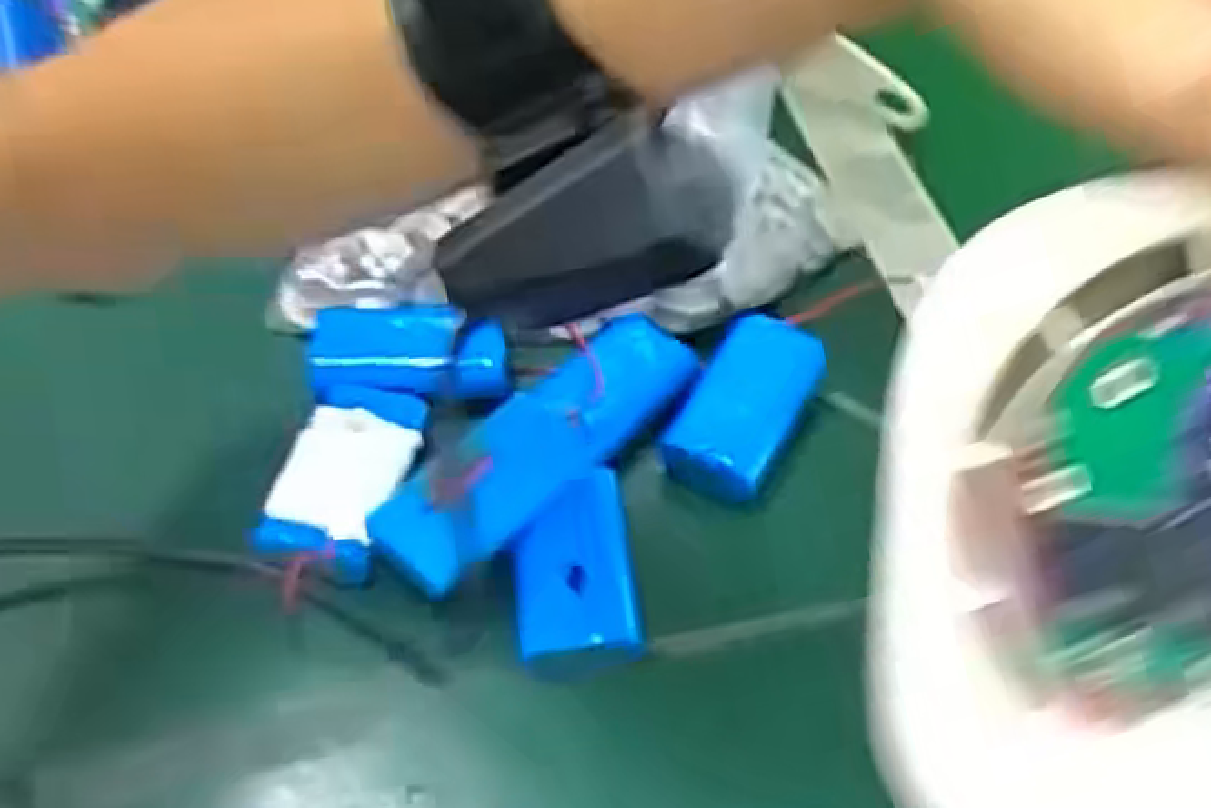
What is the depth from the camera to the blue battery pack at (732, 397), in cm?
45.9
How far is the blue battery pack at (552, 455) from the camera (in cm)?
42.5
